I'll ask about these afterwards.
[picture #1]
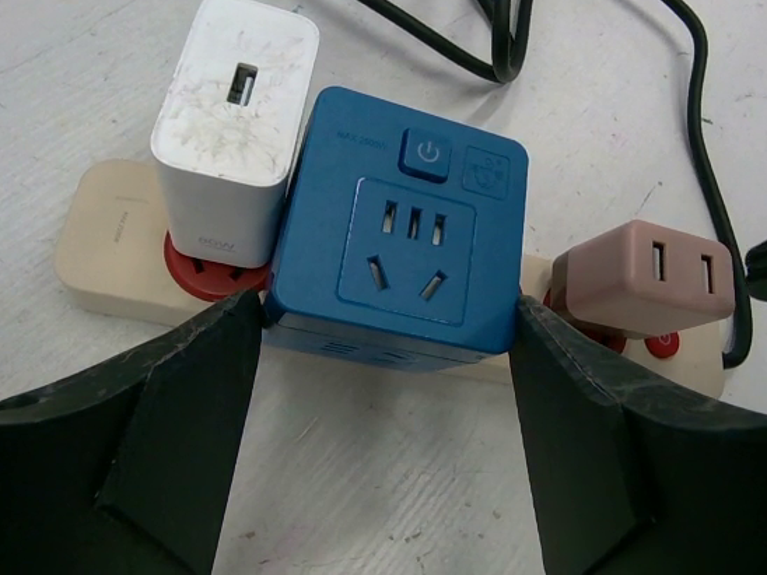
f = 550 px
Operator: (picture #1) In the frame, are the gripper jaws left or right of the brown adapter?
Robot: left
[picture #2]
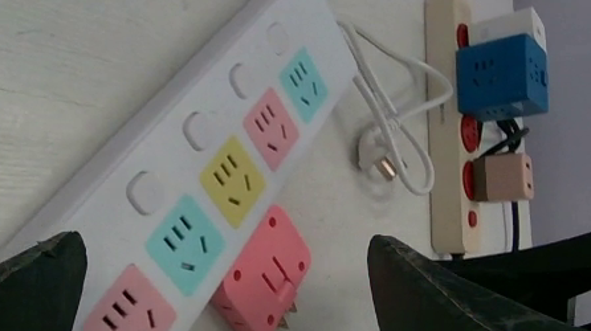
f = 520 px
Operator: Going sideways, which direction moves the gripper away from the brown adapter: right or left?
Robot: left
